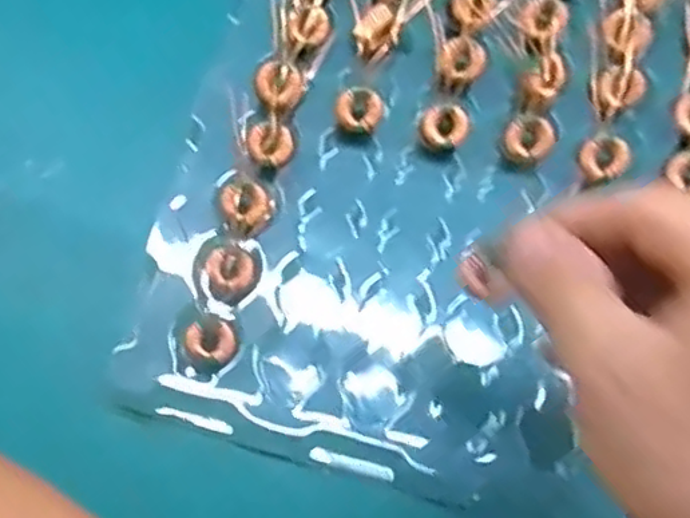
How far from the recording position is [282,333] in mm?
335

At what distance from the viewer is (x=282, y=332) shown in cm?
33.5

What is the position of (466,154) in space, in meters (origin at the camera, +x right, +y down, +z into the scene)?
(0.052, -0.045, 0.369)

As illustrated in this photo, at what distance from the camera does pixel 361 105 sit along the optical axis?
37.1 centimetres

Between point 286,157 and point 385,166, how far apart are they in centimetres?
4.5

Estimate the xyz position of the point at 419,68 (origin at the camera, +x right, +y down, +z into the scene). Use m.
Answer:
(0.032, -0.086, 0.379)

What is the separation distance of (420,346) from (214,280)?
94 millimetres

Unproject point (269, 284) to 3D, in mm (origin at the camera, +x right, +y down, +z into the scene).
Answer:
(-34, 12, 340)

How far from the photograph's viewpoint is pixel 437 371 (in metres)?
0.338

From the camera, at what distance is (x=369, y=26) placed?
0.378 m

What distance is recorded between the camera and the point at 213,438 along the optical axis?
325mm

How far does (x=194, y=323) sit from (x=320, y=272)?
6.2cm

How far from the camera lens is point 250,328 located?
332 mm

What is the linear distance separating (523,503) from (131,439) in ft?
0.549

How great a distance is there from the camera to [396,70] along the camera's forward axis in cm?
37.9

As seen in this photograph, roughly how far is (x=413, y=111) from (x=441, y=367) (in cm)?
11.8

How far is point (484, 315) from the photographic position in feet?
1.127

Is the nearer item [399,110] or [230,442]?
[230,442]

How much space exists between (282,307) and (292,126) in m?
0.086

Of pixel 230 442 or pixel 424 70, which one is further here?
pixel 424 70
